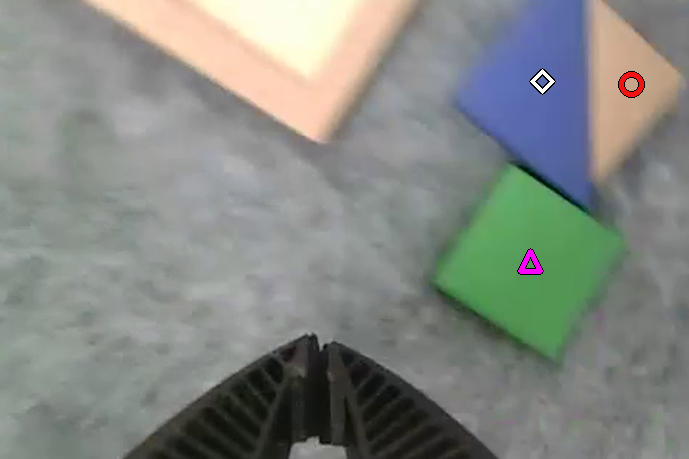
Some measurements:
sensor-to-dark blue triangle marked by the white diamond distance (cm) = 16
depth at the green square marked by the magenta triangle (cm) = 16
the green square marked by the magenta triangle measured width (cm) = 4
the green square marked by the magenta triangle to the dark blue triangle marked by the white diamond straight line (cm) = 4
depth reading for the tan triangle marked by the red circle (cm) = 16
